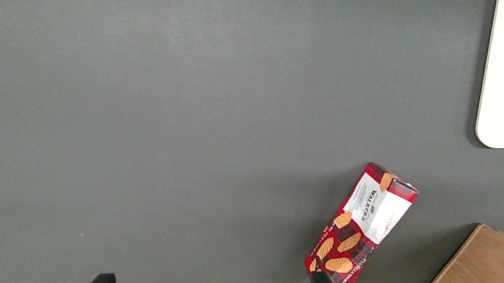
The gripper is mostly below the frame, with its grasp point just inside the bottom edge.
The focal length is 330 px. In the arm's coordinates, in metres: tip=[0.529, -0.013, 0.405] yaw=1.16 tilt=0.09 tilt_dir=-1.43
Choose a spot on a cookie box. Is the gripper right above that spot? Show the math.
Cookie box: pixel (361, 230)
Going straight down, the gripper lands at: (244, 150)
Gap right in the picture ≈ 0.174 m
Gap up in the picture ≈ -0.105 m
Picture right, in the arm's axes = (cos(yaw), sin(yaw)) = (cos(1.16), sin(1.16)) = (0.399, 0.917)
Picture up, in the arm's axes = (-sin(yaw), cos(yaw)) = (-0.917, 0.399)
Move = gap right × picture right + gap up × picture up = 0.174 × (0.399, 0.917) + (-0.105) × (-0.917, 0.399) = (0.166, 0.118) m
Goal = tip + move = (0.529, -0.013) + (0.166, 0.118) = (0.695, 0.105) m
Distance to move = √(0.166² + 0.118²) = 0.204 m
Lined up (within 0.02 m)? 0.204 ≥ 0.02, so no
